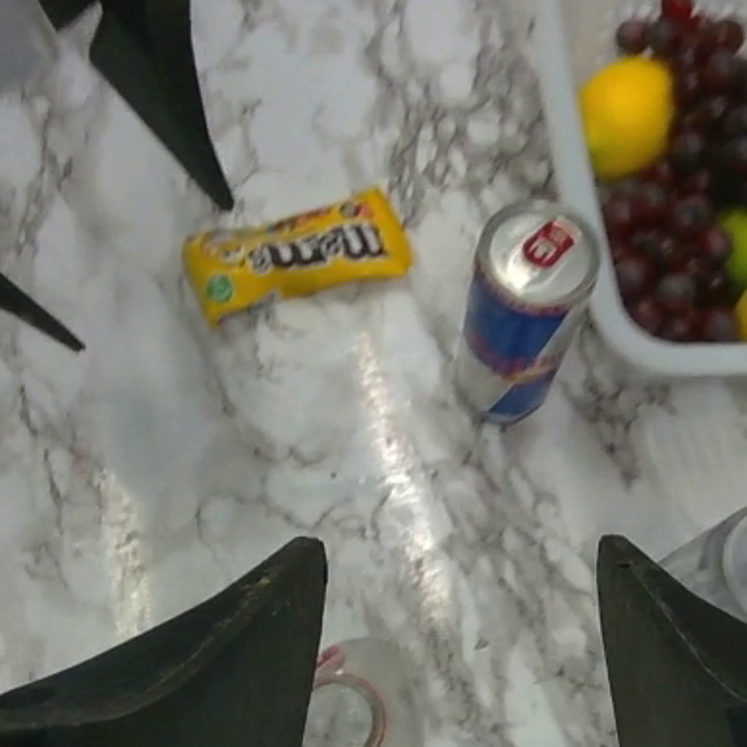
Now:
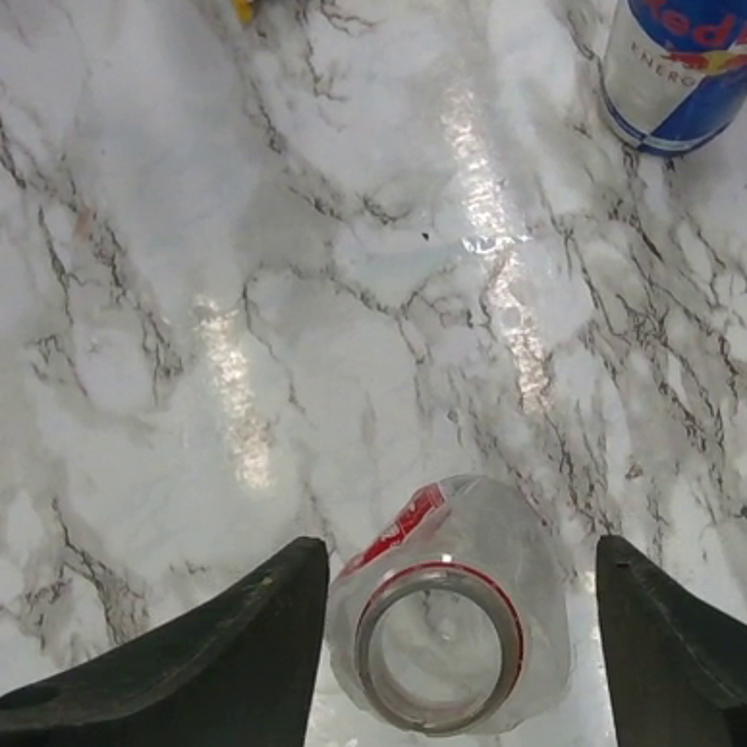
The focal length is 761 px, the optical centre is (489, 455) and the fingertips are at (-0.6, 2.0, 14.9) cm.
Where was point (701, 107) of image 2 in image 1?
[521, 393]
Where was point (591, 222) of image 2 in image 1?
[450, 467]
